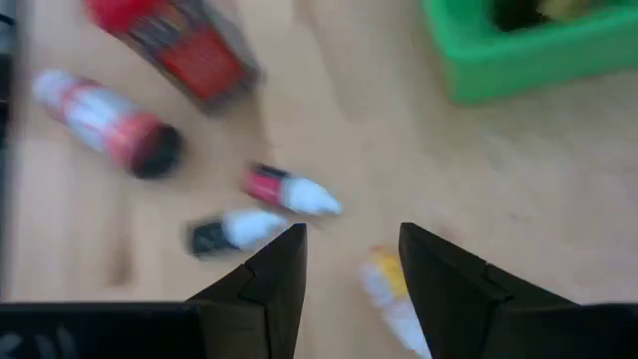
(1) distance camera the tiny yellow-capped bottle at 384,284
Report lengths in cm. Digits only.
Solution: 14.5
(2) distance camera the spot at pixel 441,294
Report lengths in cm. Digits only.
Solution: 7.5
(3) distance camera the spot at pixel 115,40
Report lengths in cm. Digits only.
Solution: 23.5
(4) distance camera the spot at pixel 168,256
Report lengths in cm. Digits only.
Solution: 17.4
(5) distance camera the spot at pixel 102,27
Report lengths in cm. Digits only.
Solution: 12.4
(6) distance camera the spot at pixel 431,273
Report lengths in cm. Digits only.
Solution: 8.0
